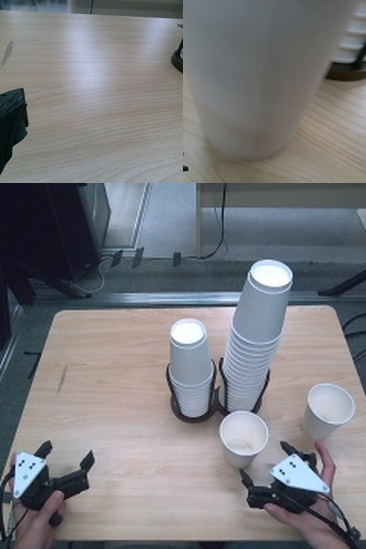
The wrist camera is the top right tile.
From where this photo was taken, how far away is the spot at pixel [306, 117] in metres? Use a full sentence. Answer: The spot at pixel [306, 117] is at a depth of 0.166 metres.
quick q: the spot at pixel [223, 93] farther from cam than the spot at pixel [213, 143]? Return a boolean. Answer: False
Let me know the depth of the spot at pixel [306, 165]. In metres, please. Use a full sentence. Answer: Relative to the camera, the spot at pixel [306, 165] sits at a depth of 0.137 metres.
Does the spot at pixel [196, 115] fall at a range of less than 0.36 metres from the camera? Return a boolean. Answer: True
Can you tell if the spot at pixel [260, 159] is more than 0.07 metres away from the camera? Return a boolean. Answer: True
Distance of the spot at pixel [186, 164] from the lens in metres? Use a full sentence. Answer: The distance between the camera and the spot at pixel [186, 164] comes out to 0.128 metres.
